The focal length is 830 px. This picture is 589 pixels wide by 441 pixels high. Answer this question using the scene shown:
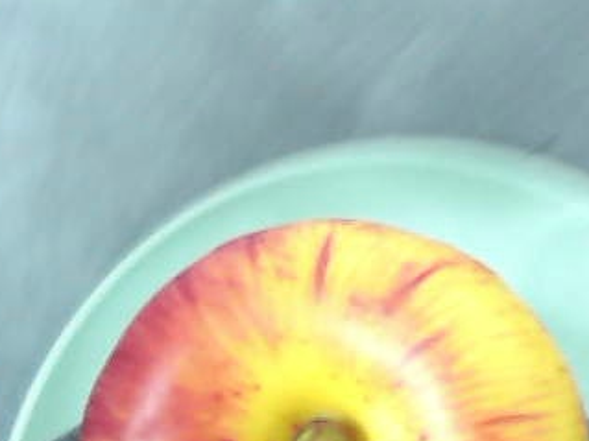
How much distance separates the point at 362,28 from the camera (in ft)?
0.932

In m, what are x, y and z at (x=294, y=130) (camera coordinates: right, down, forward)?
(0.000, -0.029, 0.273)

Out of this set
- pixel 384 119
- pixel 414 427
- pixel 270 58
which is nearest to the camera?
pixel 414 427

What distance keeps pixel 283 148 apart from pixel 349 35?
46 millimetres

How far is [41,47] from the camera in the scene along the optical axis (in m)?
0.311

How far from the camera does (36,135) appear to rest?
0.295 meters

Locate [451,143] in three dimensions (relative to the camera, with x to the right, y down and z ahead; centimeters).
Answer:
(4.9, -2.4, 25.8)

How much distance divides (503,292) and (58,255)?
19.6 centimetres

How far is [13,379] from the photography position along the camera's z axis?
0.850ft

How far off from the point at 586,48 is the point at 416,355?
0.194 meters

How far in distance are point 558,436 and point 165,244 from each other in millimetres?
172

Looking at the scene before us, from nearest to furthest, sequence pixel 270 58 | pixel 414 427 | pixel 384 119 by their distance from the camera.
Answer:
pixel 414 427 → pixel 384 119 → pixel 270 58

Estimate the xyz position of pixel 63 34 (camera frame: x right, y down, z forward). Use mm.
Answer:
(-83, -67, 311)

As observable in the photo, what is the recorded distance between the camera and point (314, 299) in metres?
0.103

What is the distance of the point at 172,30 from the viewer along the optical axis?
0.989 ft

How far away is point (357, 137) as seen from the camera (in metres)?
0.267

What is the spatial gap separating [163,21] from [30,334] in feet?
0.391

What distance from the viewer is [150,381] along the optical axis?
0.101 metres

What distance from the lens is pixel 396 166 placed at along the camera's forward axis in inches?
10.14

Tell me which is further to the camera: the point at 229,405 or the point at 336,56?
the point at 336,56

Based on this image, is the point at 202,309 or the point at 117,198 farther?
the point at 117,198

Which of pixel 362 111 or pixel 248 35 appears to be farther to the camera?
pixel 248 35
